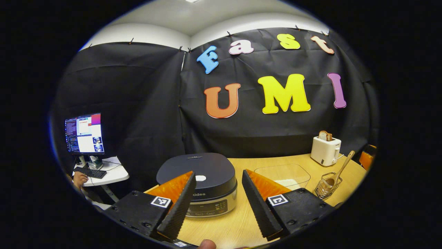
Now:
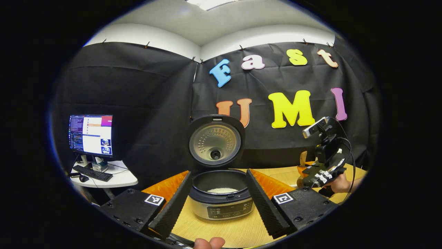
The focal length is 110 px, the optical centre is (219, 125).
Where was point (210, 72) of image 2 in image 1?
[198, 59]
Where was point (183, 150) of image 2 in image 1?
[173, 140]
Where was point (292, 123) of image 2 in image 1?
[285, 109]
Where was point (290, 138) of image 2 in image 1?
[284, 125]
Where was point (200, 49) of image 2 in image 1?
[190, 39]
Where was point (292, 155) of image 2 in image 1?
[286, 143]
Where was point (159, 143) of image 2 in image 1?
[149, 135]
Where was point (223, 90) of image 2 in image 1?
[211, 76]
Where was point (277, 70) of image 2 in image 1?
[267, 54]
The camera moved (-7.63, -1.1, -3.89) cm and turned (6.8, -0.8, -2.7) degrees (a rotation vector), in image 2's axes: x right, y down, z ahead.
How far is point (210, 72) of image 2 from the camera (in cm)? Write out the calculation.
Same point in image 1: (198, 59)
Lens distortion: too large to triangulate
Depth ≈ 103.4 cm
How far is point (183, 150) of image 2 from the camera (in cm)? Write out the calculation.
Same point in image 1: (173, 140)
Lens distortion: too large to triangulate
Depth ≈ 93.8 cm
